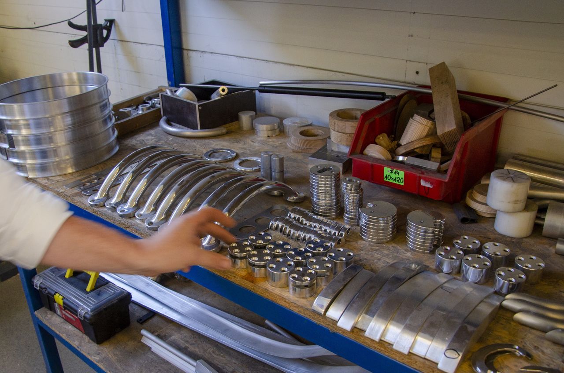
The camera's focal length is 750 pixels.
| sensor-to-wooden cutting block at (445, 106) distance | 4.8 ft |
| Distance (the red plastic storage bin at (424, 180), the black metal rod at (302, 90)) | 1.6 ft |
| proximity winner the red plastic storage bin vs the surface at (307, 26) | the red plastic storage bin |
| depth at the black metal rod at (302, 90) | 5.9 ft |
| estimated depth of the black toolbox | 5.3 ft |
